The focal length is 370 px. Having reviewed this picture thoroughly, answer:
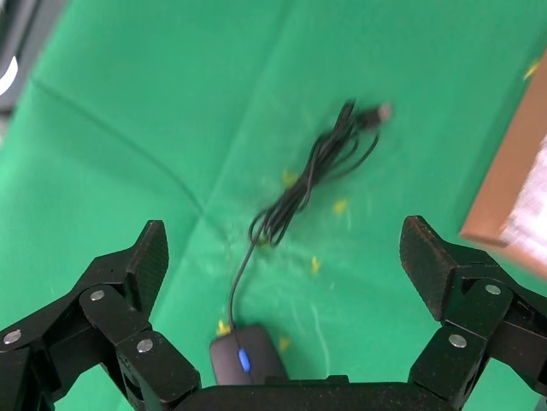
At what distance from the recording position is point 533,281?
39.4 centimetres

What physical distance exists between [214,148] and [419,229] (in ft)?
0.636

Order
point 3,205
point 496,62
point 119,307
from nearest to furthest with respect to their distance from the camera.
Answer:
1. point 119,307
2. point 3,205
3. point 496,62

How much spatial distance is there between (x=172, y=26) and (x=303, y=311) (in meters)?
0.257

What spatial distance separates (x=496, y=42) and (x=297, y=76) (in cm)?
20.0

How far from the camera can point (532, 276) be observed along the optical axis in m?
0.392

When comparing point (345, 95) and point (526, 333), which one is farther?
point (345, 95)

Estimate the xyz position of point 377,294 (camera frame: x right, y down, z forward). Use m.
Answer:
(0.098, 0.085, 0.355)

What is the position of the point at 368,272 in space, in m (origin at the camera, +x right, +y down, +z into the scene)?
(0.088, 0.063, 0.349)

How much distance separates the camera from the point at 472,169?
36.6 centimetres

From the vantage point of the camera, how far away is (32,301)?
271mm

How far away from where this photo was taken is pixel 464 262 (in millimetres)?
116

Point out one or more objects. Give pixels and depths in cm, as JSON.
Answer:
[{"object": "black mouse", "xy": [245, 360], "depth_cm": 31.3}, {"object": "box", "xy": [509, 170], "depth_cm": 34.6}]

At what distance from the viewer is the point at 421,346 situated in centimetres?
37.7

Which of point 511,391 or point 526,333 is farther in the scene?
point 511,391

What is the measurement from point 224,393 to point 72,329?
0.163 feet

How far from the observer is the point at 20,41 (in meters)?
0.250

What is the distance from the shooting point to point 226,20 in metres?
0.285
